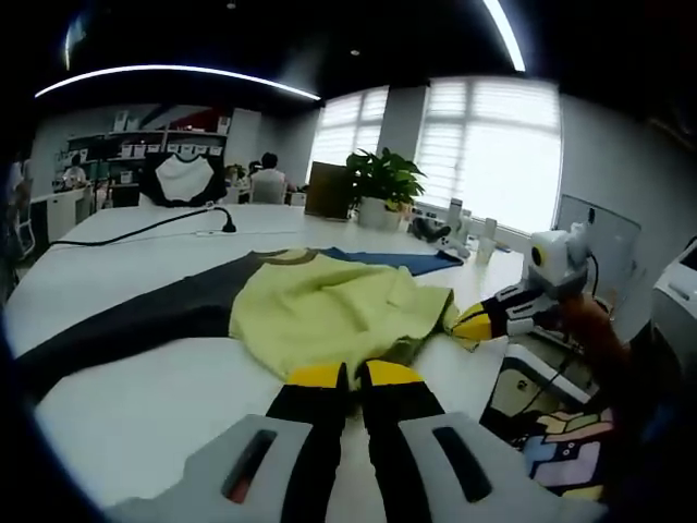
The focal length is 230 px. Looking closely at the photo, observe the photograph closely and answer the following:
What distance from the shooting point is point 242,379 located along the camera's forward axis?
13.8 cm

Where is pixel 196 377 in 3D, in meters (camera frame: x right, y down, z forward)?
(-0.118, 0.088, 0.122)

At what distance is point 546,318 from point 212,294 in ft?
1.241

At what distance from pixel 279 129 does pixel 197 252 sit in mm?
5626

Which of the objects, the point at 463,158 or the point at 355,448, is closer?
the point at 355,448

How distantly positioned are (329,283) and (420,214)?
2.790ft

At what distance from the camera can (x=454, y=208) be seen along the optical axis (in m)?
1.060

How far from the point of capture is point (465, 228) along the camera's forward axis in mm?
878

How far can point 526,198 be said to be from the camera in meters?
1.749

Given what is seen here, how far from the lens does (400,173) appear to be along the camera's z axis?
0.886 meters

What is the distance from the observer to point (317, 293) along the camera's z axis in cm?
28.7

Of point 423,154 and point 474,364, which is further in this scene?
point 423,154

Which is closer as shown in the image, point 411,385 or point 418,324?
point 411,385

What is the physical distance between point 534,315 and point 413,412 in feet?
0.689

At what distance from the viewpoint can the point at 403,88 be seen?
2508 millimetres

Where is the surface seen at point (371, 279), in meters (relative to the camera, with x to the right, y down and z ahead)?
(0.024, 0.032, 0.357)

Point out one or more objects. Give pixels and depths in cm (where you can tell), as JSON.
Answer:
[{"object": "yellow-green garment", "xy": [327, 311], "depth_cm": 25.4}, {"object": "small stand", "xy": [229, 228], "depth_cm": 49.8}, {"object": "potted plant", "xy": [381, 185], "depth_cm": 95.0}, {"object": "white table", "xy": [142, 414]}]

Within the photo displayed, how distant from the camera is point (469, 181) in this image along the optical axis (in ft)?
7.114
